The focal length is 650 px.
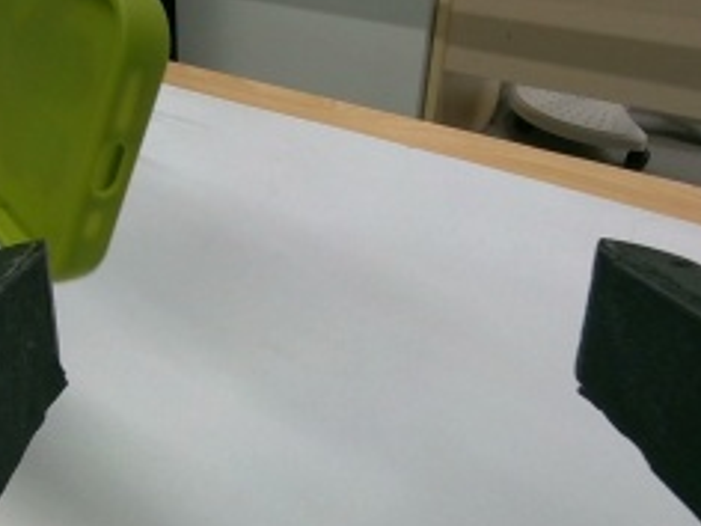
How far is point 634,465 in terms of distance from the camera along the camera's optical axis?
24.4 cm

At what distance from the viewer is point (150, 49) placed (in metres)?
0.132

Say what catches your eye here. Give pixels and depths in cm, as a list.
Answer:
- phone case [13,66]: 16.1 cm

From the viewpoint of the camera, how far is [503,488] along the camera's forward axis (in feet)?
0.754

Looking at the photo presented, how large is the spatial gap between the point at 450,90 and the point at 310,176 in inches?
50.05

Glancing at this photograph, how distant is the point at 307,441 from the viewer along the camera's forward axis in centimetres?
23.8

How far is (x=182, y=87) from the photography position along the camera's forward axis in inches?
21.69

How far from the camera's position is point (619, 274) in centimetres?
9.5

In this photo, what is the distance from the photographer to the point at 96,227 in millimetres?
146

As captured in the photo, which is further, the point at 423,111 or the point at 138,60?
the point at 423,111

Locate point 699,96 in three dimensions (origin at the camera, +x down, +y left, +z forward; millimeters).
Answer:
(-322, -662, 1320)

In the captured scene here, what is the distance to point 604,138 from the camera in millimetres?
1820

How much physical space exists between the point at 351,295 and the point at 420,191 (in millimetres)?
113

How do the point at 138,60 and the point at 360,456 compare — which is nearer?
the point at 138,60

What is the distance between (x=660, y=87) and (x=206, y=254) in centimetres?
126.8

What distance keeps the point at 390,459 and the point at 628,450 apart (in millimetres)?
86

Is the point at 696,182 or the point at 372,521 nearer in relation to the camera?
the point at 372,521

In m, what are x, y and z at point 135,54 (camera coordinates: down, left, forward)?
(-0.044, 0.046, 0.130)
